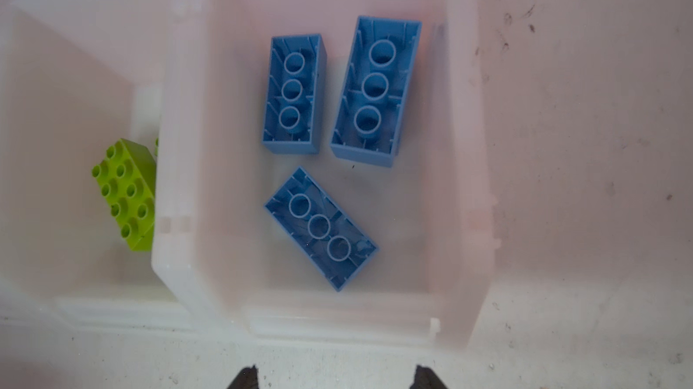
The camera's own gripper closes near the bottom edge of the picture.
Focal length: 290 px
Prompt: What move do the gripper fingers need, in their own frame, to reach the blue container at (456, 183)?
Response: Right: 4.5 centimetres / up: 5.1 centimetres / forward: 3.4 centimetres.

